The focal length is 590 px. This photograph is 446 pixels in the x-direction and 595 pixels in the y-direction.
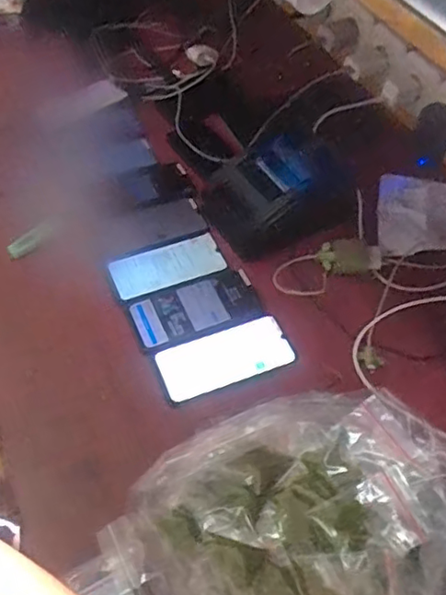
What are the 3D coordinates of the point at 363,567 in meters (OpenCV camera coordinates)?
(0.122, 0.235, 0.510)

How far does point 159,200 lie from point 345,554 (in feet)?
1.800

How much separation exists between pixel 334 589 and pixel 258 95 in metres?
0.794

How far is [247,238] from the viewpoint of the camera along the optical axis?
0.804 metres

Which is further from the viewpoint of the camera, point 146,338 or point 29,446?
point 146,338

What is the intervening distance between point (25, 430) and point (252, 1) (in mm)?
771

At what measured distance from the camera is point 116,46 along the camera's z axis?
109.9 centimetres

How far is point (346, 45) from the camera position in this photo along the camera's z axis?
96.2cm

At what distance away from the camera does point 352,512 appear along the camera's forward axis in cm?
53.7

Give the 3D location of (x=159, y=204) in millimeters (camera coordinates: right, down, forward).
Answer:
(-93, -134, 866)

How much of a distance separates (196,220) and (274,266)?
0.127 m

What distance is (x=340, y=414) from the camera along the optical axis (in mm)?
586

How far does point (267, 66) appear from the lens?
1.003 m

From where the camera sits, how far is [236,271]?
2.599 feet

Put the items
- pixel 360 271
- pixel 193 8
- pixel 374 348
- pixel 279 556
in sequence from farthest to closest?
pixel 193 8
pixel 360 271
pixel 374 348
pixel 279 556

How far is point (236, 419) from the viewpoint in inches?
23.61

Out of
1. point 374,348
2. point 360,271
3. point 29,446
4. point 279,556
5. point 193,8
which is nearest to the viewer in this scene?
point 279,556

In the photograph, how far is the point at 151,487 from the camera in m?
0.559

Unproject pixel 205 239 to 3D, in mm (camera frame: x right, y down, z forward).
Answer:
(-25, -78, 814)

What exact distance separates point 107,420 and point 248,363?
7.13 inches

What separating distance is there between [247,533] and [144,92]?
0.739m

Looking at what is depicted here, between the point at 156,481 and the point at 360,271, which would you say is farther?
the point at 360,271

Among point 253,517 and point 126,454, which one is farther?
point 126,454
